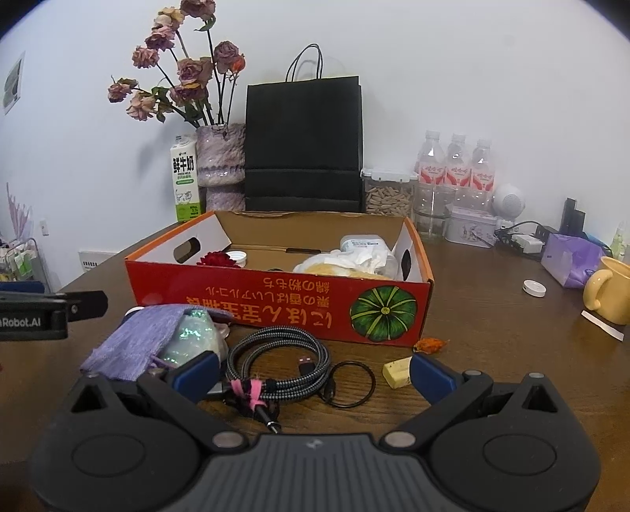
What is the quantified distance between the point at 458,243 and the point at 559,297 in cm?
24.4

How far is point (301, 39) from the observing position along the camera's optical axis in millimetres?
528

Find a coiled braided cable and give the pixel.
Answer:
(276, 360)

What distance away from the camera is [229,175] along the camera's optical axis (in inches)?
24.34

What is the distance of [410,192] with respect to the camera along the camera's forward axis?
0.553m

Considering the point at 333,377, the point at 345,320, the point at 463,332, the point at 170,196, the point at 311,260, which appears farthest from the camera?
the point at 170,196

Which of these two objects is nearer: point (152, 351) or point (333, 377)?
point (152, 351)

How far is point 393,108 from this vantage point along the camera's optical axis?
0.571 metres

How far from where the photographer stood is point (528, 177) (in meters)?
0.548

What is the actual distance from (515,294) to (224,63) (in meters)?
0.662

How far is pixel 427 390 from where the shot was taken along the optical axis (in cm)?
11.3

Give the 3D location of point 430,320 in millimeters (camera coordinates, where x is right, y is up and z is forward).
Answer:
(128, -39, 309)

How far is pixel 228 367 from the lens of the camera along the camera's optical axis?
22.6cm

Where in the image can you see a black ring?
(351,382)

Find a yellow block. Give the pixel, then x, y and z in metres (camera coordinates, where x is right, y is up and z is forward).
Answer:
(396,374), at (0.064, -0.072, 0.221)

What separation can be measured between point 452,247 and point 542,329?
273mm

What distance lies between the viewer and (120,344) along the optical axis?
0.636 feet

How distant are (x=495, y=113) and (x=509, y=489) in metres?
0.750

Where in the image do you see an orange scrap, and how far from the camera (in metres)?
[431,345], 0.255 metres

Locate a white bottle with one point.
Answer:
(362, 244)

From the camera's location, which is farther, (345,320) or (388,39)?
(388,39)

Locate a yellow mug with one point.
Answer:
(610, 292)

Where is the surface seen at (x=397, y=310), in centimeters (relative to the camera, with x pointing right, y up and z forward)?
(7.2, -2.2, 24.9)
